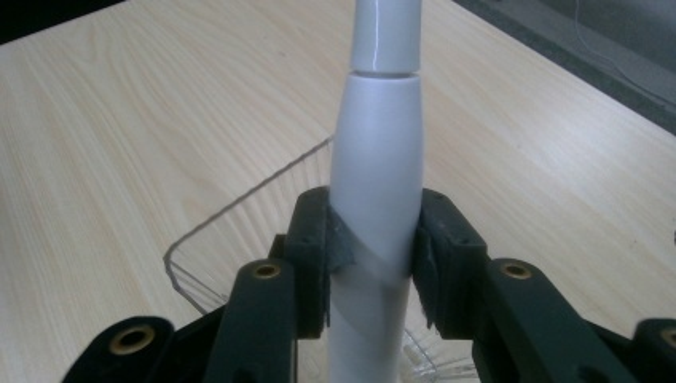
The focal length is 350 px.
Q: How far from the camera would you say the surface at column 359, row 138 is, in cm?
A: 8.3 cm.
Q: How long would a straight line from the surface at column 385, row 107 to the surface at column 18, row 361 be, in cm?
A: 26.6 cm.
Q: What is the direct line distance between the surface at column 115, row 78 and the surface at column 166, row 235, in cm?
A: 18.2 cm.
